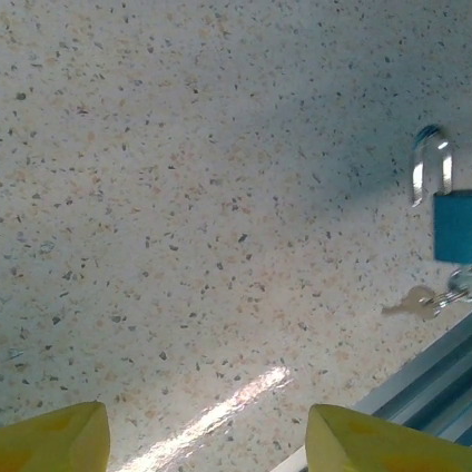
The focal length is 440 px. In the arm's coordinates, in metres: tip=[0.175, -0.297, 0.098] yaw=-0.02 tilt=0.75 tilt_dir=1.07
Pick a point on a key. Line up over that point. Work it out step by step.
Key: at (419, 301)
Where the gripper would land: (122, 386)
Error right in the picture ~ 0.160 m
Error up in the picture ~ 0.040 m
Picture right, in the arm's axes = (cos(yaw), sin(yaw)) = (cos(-0.02), sin(-0.02)) = (1.000, -0.020)
Picture up, in the arm's axes = (-sin(yaw), cos(yaw)) = (0.020, 1.000)
Move = error right * picture right + error up * picture up = 0.160 * (1.000, -0.020) + 0.040 * (0.020, 1.000) = (0.161, 0.037) m
Target = tip + move = (0.175, -0.297) + (0.161, 0.037) = (0.336, -0.260) m
Distance to move = sqrt(0.161**2 + 0.037**2) = 0.165 m
Lined up before the move (within 0.02 m)? 0.165 >= 0.02, so no
